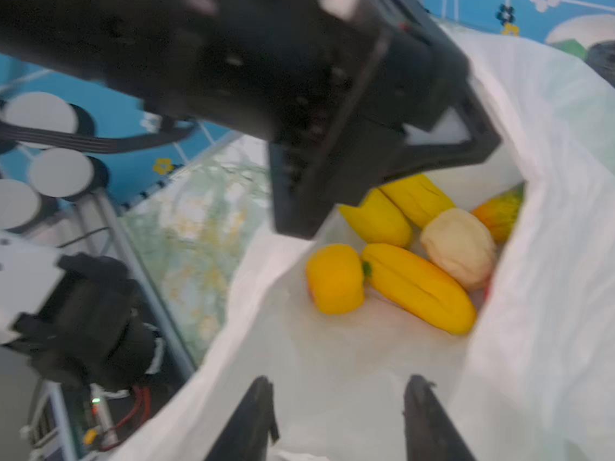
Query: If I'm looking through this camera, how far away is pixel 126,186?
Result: Depth: 601 mm.
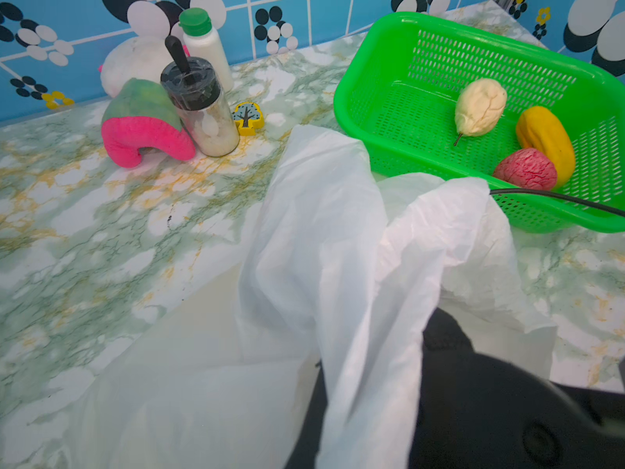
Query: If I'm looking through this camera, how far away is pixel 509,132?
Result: Depth: 418 mm.
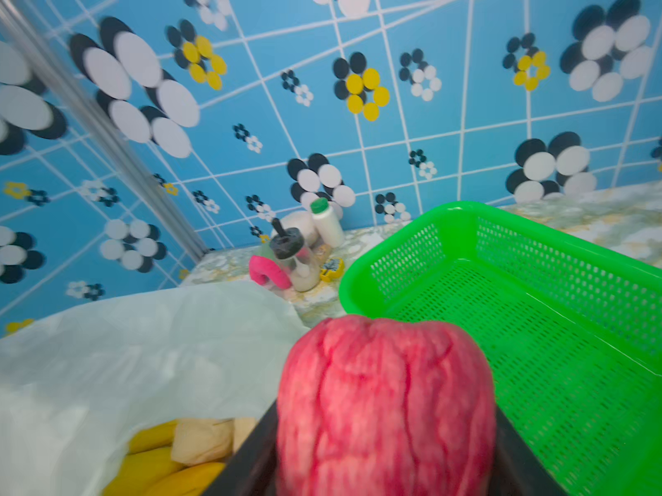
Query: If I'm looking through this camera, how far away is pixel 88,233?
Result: Depth: 722 mm.
